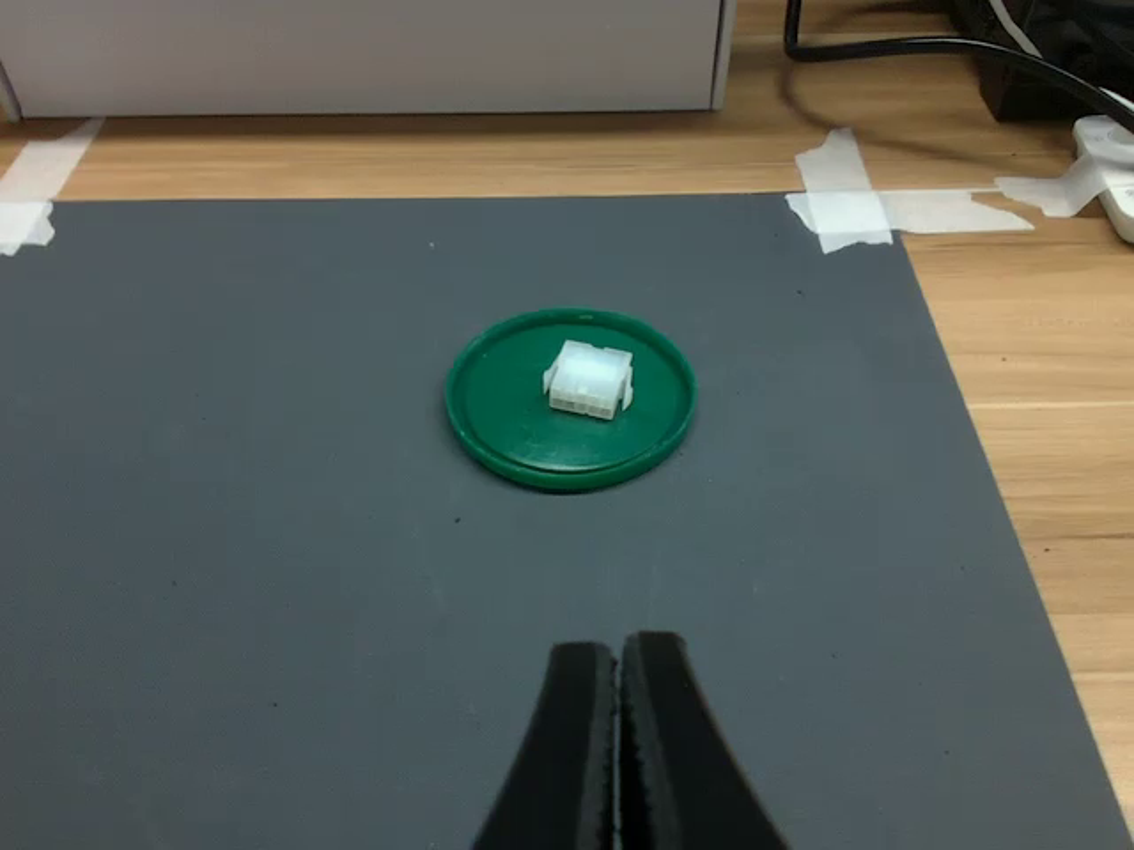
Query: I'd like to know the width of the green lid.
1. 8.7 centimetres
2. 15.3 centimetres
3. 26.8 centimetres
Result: 1
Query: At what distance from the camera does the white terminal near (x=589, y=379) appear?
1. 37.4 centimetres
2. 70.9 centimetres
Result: 1
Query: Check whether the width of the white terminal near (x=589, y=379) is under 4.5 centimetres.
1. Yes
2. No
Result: 1
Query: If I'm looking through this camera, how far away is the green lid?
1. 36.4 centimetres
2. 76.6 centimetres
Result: 1
